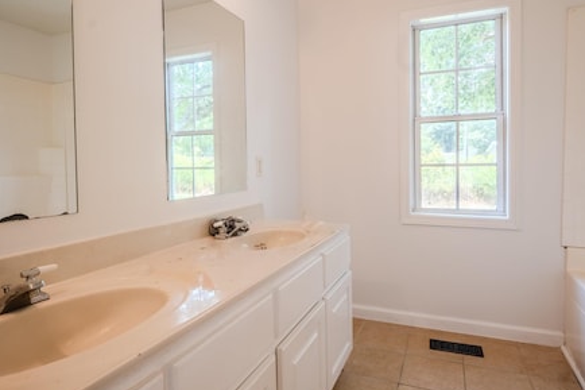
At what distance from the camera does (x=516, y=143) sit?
7.10ft

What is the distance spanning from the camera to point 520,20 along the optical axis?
2.09 metres

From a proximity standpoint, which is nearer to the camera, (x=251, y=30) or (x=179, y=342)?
(x=179, y=342)

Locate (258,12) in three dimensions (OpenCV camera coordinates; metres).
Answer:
(-0.21, -1.13, 2.09)

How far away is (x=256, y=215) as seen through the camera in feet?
6.81

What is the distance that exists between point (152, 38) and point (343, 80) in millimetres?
1547

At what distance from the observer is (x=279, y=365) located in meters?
1.16

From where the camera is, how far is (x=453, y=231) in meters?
2.38

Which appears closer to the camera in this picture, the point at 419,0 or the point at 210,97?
the point at 210,97

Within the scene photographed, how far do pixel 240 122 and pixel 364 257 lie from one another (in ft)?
4.58

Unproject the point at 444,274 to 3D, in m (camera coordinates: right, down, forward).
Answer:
(1.06, 0.55, 2.42)

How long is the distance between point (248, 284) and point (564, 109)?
7.31ft

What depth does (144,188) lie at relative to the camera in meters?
1.34

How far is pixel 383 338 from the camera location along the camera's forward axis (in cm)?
236

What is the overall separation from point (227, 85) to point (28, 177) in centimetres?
105

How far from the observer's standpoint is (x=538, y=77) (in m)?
2.09

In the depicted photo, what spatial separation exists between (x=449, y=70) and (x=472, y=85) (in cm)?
19

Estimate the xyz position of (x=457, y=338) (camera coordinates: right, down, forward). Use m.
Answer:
(1.11, 0.95, 2.35)

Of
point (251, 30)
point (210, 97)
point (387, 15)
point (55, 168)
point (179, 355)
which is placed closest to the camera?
point (179, 355)

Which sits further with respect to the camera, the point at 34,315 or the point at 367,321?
the point at 367,321

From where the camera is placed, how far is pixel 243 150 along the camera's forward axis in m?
1.98

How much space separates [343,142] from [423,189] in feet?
2.27

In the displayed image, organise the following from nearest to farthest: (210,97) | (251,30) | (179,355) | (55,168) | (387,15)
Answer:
(179,355), (55,168), (210,97), (251,30), (387,15)
